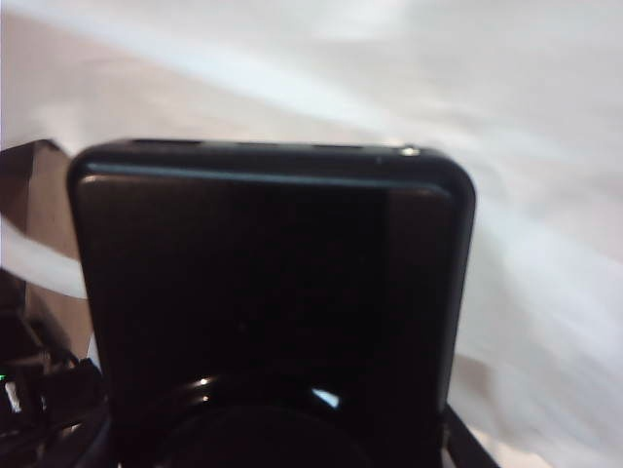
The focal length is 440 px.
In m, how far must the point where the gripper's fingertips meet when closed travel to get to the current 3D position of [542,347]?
0.15

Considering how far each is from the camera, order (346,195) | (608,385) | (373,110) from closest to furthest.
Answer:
(346,195)
(608,385)
(373,110)

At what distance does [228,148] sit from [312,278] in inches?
1.09

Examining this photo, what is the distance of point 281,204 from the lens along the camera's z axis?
0.08 metres

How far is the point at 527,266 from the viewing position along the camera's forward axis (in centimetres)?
19.8

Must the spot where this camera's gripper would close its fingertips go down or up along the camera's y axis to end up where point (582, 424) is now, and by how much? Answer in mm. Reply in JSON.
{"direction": "down", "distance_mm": 45}

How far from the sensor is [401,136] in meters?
0.23

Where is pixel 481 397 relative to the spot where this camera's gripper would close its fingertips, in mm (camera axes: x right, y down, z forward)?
(89, 43, 122)

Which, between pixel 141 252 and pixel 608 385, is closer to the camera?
pixel 141 252

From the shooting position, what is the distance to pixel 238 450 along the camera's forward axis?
3.32 inches

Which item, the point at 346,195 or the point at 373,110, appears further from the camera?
the point at 373,110

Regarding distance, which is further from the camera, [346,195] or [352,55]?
[352,55]

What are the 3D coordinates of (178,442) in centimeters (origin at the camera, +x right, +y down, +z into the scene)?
(-2.7, 4.1, 8.8)

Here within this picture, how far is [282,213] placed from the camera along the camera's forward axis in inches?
3.01

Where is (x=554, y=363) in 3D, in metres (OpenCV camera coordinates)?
(0.104, 0.057, 0.195)

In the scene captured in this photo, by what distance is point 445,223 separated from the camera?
7.5 cm

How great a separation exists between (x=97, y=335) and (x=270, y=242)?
4.0cm

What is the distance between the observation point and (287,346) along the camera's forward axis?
0.277 feet

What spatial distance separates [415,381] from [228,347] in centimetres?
3.7

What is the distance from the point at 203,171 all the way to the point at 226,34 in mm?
240

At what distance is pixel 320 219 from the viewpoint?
76 millimetres

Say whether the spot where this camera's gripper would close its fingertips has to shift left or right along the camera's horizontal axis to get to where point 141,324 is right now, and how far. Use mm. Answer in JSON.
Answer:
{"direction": "left", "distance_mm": 25}

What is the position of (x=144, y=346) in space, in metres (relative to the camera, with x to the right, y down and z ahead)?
(-0.033, 0.022, 0.086)

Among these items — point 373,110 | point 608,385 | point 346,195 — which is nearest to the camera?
point 346,195

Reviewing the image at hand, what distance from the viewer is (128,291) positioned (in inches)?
3.25

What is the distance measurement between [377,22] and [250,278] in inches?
7.57
